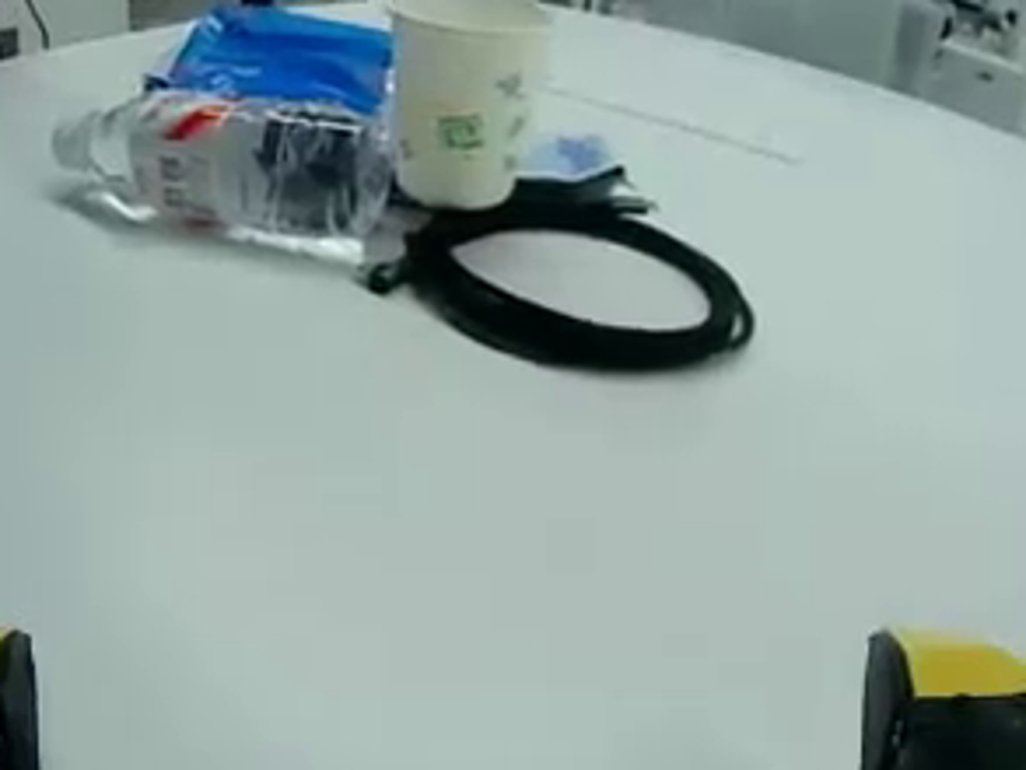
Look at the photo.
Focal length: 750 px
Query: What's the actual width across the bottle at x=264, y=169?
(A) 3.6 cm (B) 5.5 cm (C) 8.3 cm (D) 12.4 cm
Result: B
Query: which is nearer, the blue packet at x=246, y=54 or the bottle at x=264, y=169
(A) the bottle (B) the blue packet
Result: A
